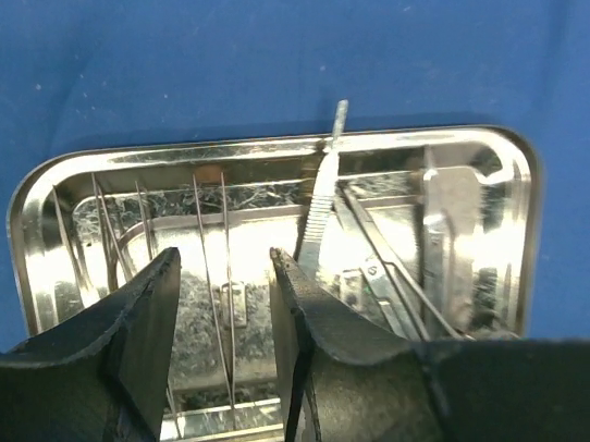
Q: What's the distance from the claw tips to the blue cloth at (x=51, y=38)?
A: about 11.0 cm
